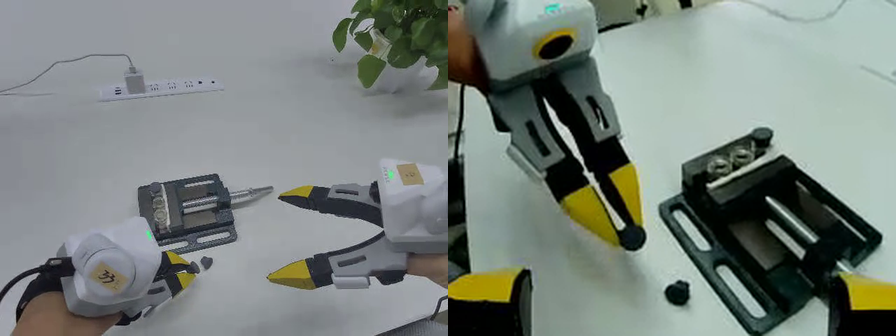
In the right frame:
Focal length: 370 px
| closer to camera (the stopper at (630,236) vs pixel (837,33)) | the stopper at (630,236) |
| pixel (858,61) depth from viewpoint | 52.0 centimeters |
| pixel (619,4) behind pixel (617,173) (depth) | 233.6 centimeters |
